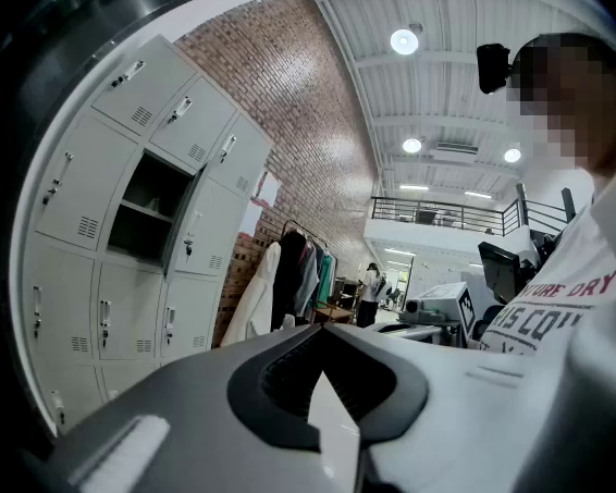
- camera-to-spot at <229, 125> distance: 0.71 m.
- measured distance the spot at <266, 182> to the spot at <419, 202>: 5.25 m.
- est. distance the spot at <316, 109> to the spot at <360, 297>: 3.49 m.
- the spot at <454, 274> behind the spot at <266, 182> (depth): 1.47 m.
- the spot at <360, 297> distance to camera: 3.27 m.
- camera range to the spot at <316, 109>: 1.98 m.
- the spot at <224, 302>-the spot at <419, 202> closer to camera: The spot at <224, 302>.
